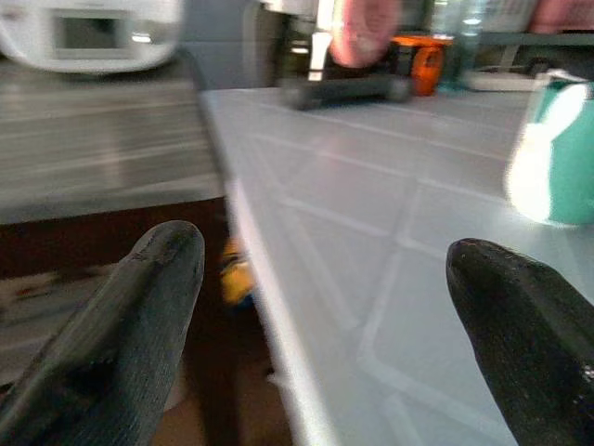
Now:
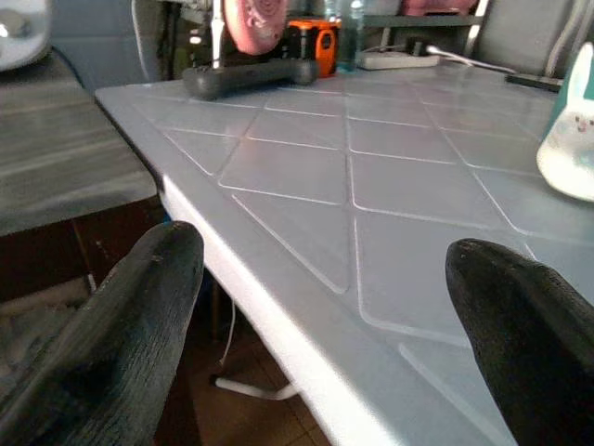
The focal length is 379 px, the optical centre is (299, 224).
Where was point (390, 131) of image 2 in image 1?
[472, 162]
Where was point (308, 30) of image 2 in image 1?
[414, 46]
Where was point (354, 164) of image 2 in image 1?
[417, 195]
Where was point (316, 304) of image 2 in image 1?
[324, 332]
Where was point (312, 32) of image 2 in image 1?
[416, 49]
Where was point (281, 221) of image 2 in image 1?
[323, 242]
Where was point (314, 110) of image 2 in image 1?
[398, 130]
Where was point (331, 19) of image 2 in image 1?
[442, 36]
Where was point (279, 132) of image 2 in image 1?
[354, 150]
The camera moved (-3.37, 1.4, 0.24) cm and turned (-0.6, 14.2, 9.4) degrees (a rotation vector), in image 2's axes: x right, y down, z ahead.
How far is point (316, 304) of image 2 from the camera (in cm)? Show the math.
Same point in image 1: (324, 332)
Lens distortion: small
Corrected for the turn = (324, 332) rotated by (0.6, -14.2, -9.4) degrees = (247, 331)
Disparity in x = 247 - 316 = -69 px
Pixels from centre = 247 - 299 = -52 px
Depth = (focal length × move right - pixels from centre × move ahead) / disparity = (379 × (-3.37) - (-52) × 0.24) / (-69) = (-1277.23 - (-12.48)) / (-69) = -1264.75 / (-69) = 18.3 cm
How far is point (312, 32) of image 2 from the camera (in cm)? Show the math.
Same point in image 1: (416, 49)
Lens distortion: small
Corrected for the turn = (416, 49) rotated by (0.6, -14.2, -9.4) degrees = (290, 42)
Disparity in x = 290 - 312 = -22 px
Pixels from centre = 290 - 299 = -9 px
Depth = (focal length × move right - pixels from centre × move ahead) / disparity = (379 × (-3.37) - (-9) × 0.24) / (-22) = (-1277.23 - (-2.16)) / (-22) = -1275.07 / (-22) = 58.0 cm
